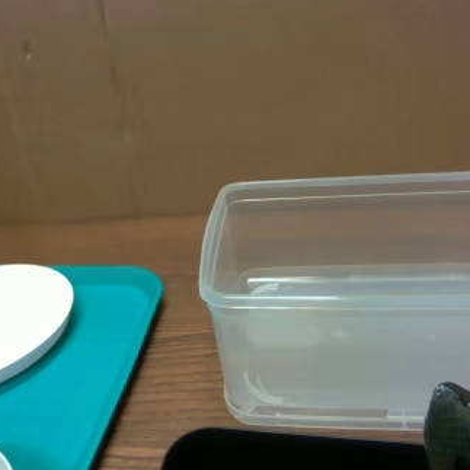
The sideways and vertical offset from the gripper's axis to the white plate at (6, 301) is 8 inches left and 7 inches down.
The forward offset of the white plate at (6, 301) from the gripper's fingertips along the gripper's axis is 13 inches.
